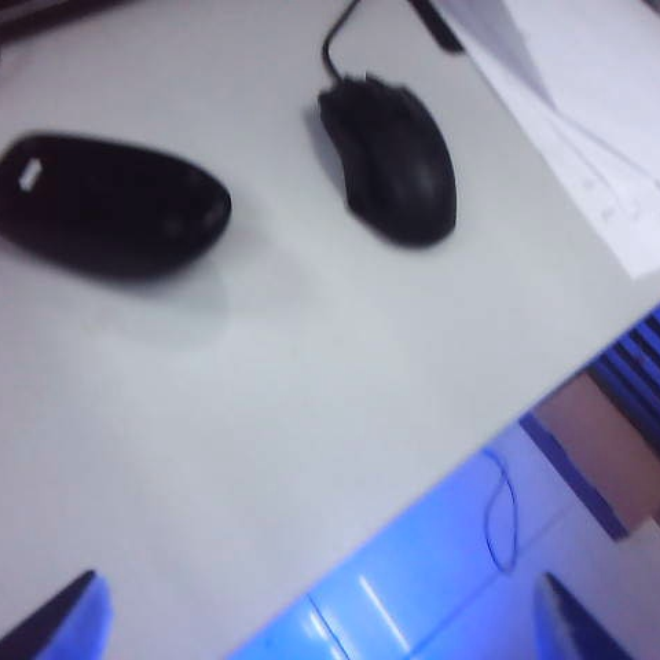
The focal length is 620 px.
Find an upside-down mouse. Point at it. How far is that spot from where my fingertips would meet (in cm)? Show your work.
Where the fingertips would meet: pixel (316, 581), depth ≈ 9.5 cm
Upside-down mouse: pixel (106, 205), depth ≈ 27.2 cm
Forward = object depth - fingertip depth = 27.2 - 9.5 = 17.7 cm
Right of the fingertips ≈ -10.8 cm
Down from the fingertips ≈ -9.3 cm
Total distance = √(forward² + right² + down²) = √(17.7² + (-10.8)² + (-9.3)²) = 22.7 cm
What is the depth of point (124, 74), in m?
0.357
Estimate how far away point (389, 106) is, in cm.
35.7
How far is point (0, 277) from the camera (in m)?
0.281
